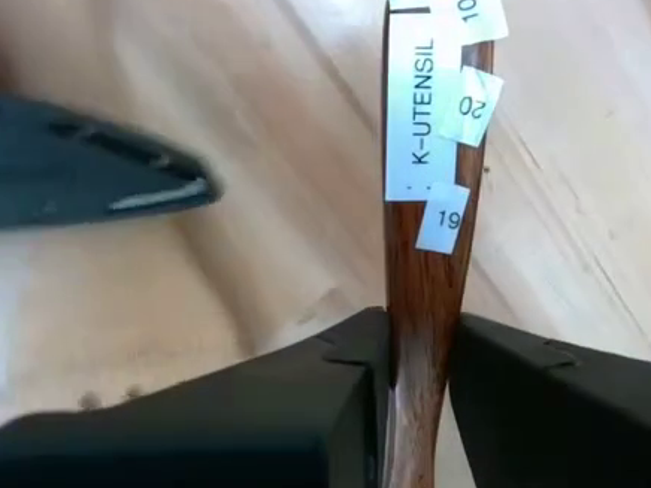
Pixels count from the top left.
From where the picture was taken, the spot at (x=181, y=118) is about 124 millimetres away.
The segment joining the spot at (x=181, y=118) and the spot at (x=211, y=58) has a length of 16 millimetres.
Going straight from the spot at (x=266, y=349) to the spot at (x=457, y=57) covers 95 millimetres.
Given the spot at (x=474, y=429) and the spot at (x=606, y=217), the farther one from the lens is the spot at (x=606, y=217).
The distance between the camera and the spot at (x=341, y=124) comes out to 127 millimetres.
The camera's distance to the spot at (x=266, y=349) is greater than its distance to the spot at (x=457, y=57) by 59 millimetres.
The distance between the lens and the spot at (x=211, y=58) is 121 millimetres.
